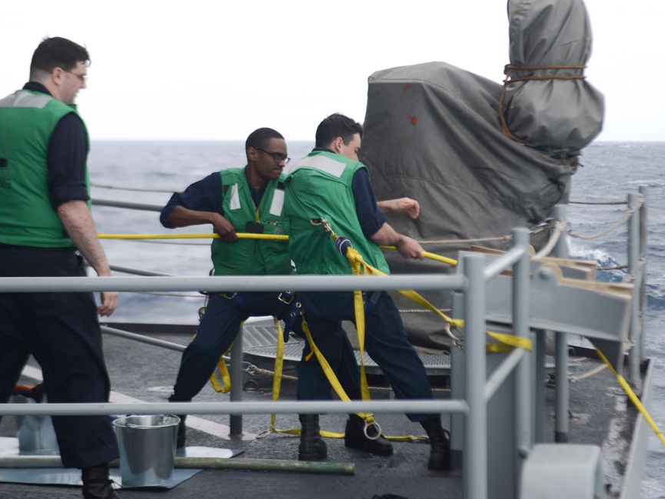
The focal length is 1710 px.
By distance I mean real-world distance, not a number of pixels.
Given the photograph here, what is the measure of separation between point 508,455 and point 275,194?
2.95 metres

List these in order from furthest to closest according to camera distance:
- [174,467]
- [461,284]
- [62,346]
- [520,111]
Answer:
[520,111] → [174,467] → [62,346] → [461,284]

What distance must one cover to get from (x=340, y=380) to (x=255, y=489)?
1.55 metres

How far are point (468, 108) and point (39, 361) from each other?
4.80 metres

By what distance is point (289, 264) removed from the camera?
356 inches

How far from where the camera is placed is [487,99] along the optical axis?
11.2 m

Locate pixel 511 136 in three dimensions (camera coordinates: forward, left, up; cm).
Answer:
(1080, -113, 71)

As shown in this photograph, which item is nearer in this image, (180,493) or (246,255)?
(180,493)

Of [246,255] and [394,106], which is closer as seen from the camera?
[246,255]

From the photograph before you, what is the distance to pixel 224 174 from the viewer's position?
911 cm

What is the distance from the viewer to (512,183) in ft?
35.6

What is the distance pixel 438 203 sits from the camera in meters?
10.9

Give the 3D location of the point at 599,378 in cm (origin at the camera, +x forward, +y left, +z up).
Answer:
(1193, -186, -89)

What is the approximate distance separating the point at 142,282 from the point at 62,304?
1.36 m

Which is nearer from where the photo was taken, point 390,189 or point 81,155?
point 81,155

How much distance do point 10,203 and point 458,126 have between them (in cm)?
484

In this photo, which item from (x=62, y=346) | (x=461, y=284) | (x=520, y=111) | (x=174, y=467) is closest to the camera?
(x=461, y=284)

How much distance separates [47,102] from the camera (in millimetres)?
6633

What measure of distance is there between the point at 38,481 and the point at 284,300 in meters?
1.59

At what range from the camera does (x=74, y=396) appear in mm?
6586

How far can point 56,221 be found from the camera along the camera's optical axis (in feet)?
21.9

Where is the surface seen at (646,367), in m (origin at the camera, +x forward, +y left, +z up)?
(12.77, -2.34, -0.88)

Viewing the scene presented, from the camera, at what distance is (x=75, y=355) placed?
661 centimetres
